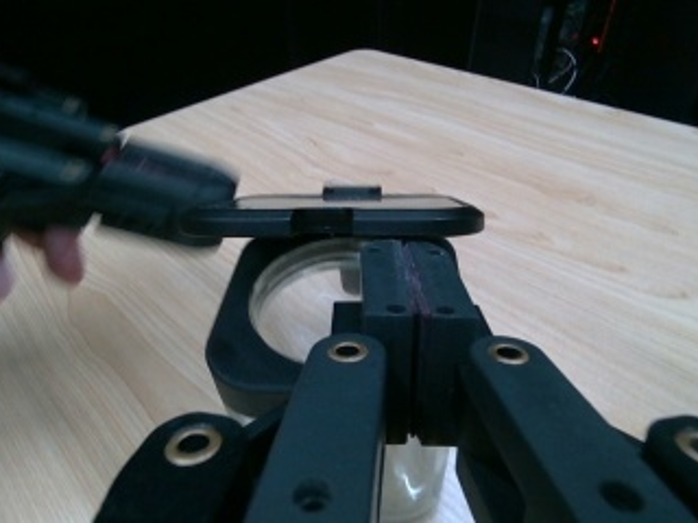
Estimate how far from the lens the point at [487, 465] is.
0.072 m from the camera.

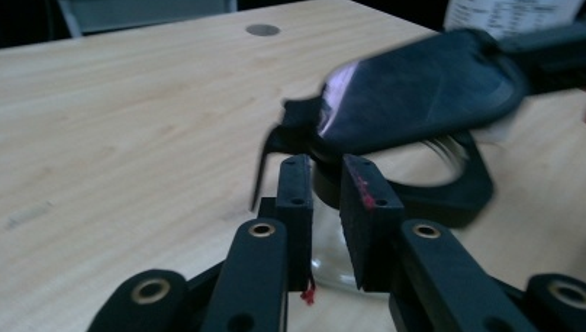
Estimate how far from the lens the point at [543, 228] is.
0.216 m from the camera.

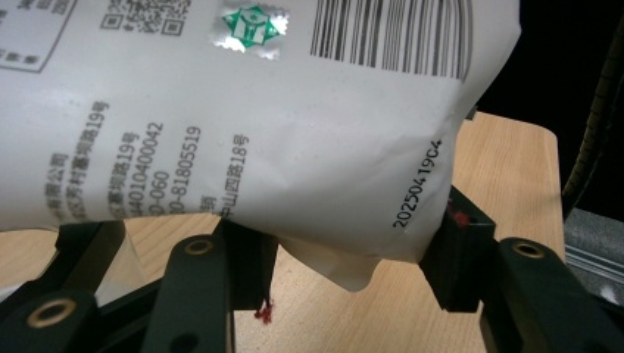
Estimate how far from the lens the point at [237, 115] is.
0.072 m from the camera.

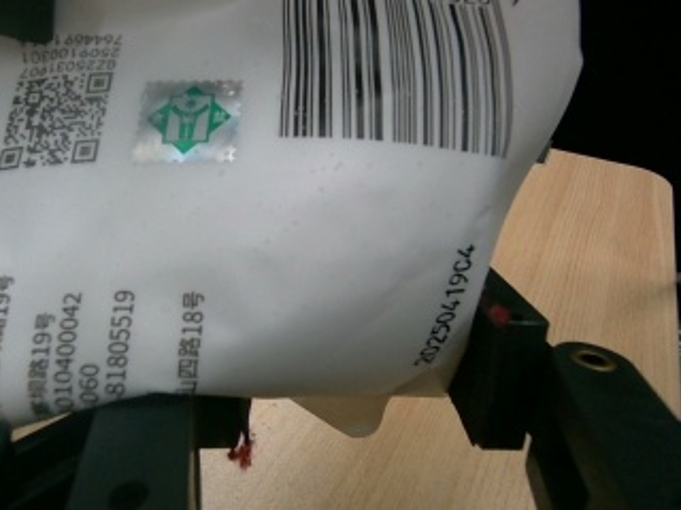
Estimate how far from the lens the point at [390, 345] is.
0.063 m from the camera.

